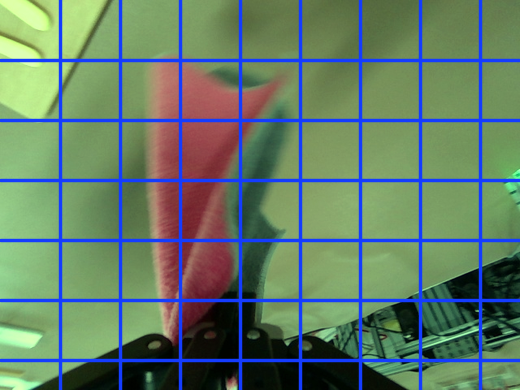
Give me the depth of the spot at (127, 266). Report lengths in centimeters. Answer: 67 cm
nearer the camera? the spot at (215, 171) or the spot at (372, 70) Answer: the spot at (215, 171)
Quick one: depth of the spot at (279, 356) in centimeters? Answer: 11 cm
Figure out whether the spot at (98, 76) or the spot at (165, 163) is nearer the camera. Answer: the spot at (165, 163)
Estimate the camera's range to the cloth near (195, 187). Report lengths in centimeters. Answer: 19 cm
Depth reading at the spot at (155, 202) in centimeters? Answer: 19 cm
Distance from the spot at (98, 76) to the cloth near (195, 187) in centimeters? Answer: 29 cm
